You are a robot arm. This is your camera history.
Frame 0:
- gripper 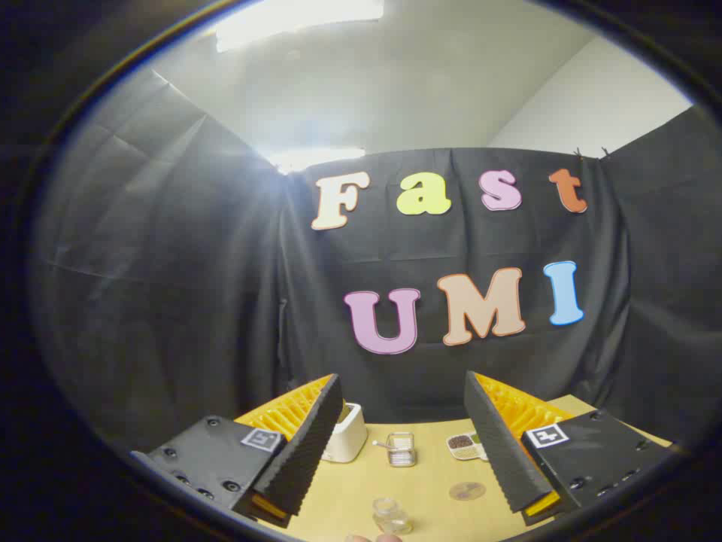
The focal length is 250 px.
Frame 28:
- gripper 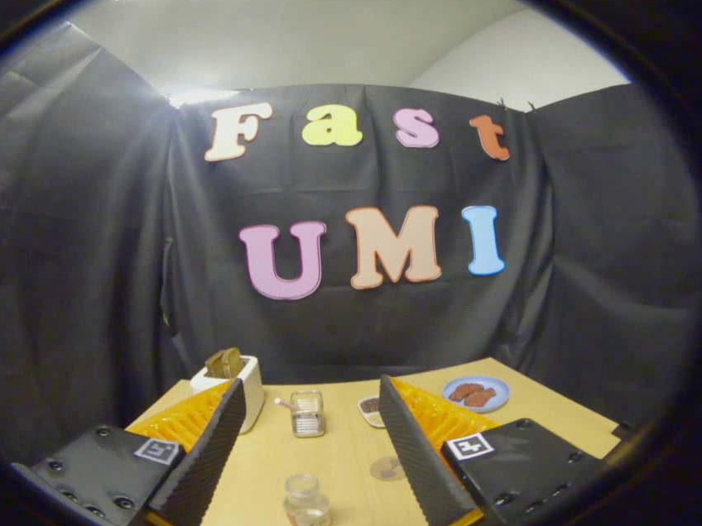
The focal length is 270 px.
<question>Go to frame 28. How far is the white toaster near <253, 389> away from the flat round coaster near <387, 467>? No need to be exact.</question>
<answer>0.37 m</answer>
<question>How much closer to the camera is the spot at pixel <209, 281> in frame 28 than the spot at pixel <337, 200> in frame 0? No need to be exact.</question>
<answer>0.27 m</answer>
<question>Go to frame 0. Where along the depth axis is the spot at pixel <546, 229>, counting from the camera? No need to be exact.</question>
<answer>0.87 m</answer>
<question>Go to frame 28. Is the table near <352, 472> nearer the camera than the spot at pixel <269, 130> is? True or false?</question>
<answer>true</answer>
